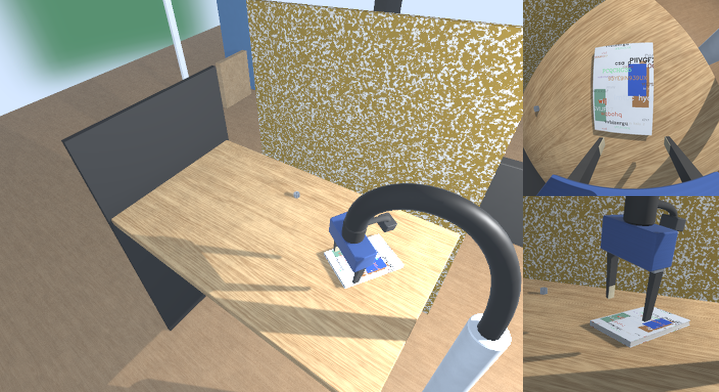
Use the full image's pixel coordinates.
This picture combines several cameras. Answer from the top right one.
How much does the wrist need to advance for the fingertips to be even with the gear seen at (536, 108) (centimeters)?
11.5

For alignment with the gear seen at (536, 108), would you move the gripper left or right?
left

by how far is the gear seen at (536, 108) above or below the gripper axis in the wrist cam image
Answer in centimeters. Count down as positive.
-1.4

